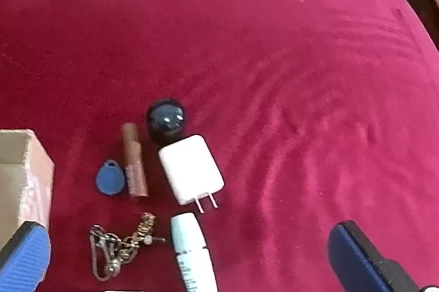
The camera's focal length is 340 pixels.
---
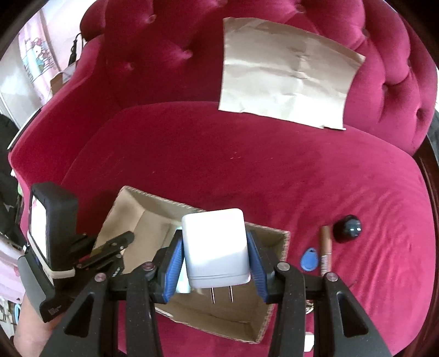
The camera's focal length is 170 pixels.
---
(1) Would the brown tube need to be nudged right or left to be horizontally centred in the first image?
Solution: Right
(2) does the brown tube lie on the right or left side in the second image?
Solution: Right
